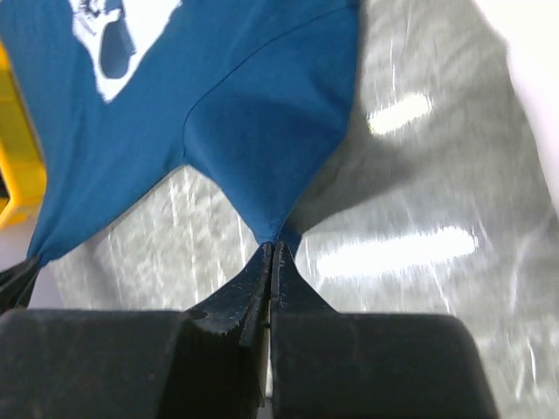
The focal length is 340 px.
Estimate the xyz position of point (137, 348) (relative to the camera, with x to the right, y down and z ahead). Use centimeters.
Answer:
(-1.4, 1.3, 3.2)

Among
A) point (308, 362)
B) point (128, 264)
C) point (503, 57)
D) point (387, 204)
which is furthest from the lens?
point (128, 264)

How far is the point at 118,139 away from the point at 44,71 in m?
0.23

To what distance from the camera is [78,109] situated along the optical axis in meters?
0.47

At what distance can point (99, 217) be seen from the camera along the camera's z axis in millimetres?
486

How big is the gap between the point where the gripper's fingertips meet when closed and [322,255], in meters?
0.13

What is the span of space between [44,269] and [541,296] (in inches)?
35.19

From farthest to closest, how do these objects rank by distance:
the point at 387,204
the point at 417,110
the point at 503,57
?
the point at 387,204 > the point at 417,110 > the point at 503,57

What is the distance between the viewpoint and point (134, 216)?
1.457 feet

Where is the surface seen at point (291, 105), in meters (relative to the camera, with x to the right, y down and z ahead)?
(0.003, -0.073, 0.244)

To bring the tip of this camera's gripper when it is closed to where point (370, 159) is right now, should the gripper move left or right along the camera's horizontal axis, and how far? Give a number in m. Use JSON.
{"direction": "right", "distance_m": 0.061}

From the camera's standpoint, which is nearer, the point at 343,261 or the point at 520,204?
the point at 520,204

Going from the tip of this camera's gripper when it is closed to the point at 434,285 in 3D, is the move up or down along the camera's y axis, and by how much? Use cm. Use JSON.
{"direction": "down", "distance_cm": 3.2}

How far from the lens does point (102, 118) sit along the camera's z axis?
0.43 meters

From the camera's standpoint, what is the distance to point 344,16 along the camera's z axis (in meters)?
0.21

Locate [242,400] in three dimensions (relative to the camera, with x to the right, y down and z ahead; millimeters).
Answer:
(-9, 38, 68)

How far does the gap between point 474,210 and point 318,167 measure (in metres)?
0.10

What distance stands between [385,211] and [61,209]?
50.8 cm

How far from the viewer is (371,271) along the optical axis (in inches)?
9.63

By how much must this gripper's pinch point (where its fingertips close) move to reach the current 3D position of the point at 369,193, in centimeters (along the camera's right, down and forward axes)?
(6.1, -2.8, 8.3)

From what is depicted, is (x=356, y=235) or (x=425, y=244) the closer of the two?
(x=425, y=244)

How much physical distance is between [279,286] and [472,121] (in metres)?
0.15

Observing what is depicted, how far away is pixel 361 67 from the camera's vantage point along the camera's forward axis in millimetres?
216

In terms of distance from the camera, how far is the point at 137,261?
46.7cm

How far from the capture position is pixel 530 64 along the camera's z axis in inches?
4.60

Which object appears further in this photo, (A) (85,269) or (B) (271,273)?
(A) (85,269)

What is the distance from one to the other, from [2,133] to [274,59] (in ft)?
1.88
